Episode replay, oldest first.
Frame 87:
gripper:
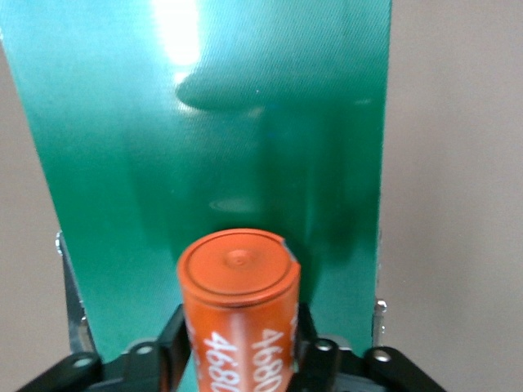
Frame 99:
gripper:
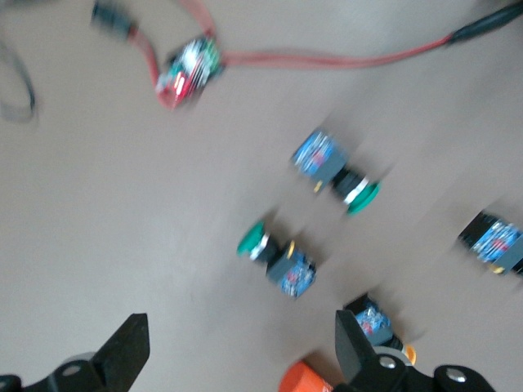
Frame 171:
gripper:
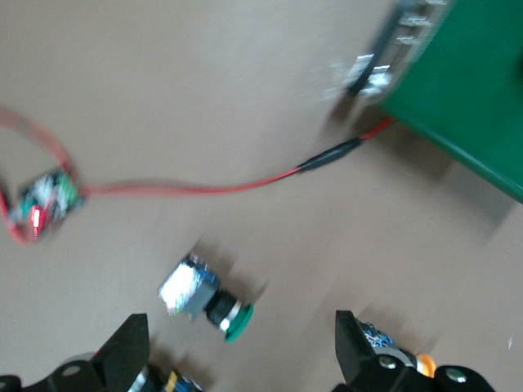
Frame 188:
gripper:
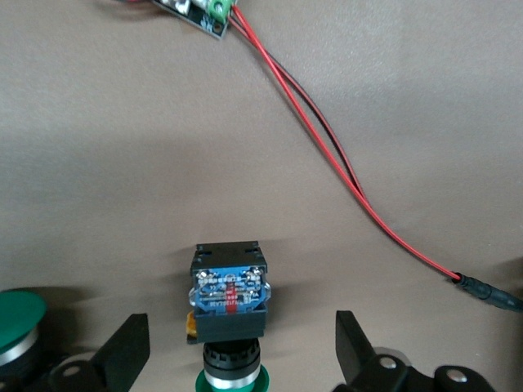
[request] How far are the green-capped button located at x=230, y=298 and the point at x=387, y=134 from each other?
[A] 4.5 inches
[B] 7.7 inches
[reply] [A]
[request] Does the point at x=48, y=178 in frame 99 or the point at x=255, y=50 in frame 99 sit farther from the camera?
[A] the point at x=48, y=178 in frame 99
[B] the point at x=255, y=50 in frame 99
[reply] [A]
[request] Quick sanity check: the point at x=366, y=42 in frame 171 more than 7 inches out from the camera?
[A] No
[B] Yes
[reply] [B]
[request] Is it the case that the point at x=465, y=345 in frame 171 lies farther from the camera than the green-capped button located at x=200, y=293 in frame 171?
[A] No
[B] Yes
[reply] [B]
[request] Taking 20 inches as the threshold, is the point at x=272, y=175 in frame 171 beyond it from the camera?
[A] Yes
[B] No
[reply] [B]
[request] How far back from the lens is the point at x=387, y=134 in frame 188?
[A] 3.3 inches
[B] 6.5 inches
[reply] [B]
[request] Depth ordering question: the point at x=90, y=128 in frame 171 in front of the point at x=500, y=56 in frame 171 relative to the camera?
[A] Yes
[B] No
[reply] [B]
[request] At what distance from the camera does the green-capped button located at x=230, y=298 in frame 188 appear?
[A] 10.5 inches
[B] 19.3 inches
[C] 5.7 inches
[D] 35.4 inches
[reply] [C]
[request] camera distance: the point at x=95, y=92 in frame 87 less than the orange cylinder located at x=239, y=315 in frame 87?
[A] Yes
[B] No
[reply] [B]
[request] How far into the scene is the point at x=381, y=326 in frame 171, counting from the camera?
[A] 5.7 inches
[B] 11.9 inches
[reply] [B]
